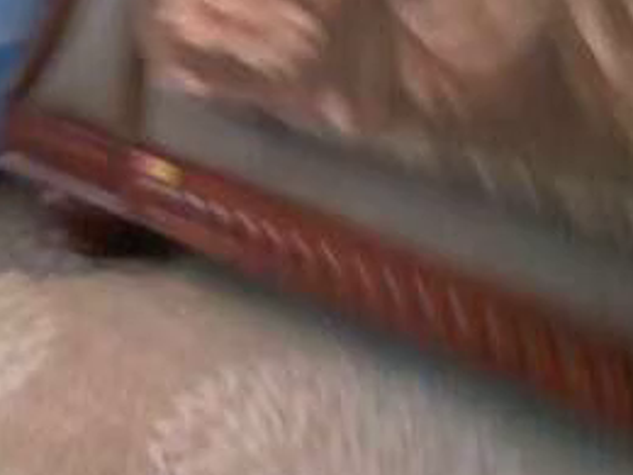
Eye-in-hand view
the surface at (91,13) distance from lens ... 1.042 m
the surface at (490,415) distance from lens ... 1.015 m
the surface at (493,300) distance from lens ... 0.911 m
the surface at (144,398) distance from lens ... 0.924 m
the surface at (312,278) distance from lens ... 0.987 m
the surface at (137,278) distance from lens ... 1.138 m
depth of the surface at (57,18) ... 1.067 m
